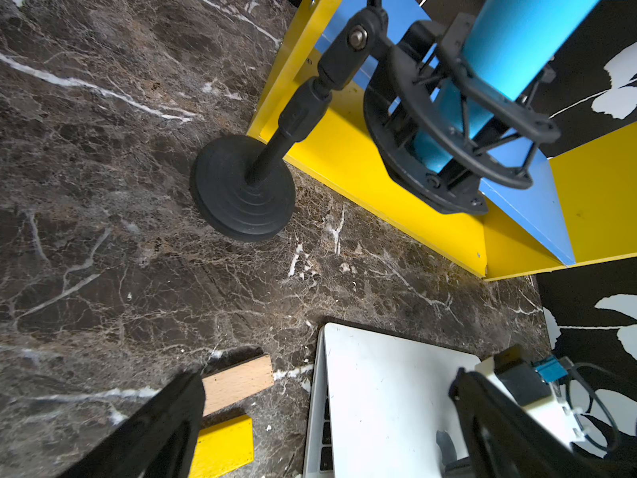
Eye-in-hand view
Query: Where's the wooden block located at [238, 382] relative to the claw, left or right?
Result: left
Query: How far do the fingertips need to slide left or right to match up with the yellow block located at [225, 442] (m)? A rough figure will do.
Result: 0.08 meters left
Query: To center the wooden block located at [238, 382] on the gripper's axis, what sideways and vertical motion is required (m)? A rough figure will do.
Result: 0.07 meters left, 0.11 meters down
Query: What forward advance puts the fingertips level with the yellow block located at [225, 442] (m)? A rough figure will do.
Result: about 0.05 meters
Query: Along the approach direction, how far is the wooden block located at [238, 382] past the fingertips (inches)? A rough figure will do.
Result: about 3 inches
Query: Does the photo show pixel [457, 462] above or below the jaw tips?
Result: below
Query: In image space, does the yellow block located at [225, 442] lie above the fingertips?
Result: no
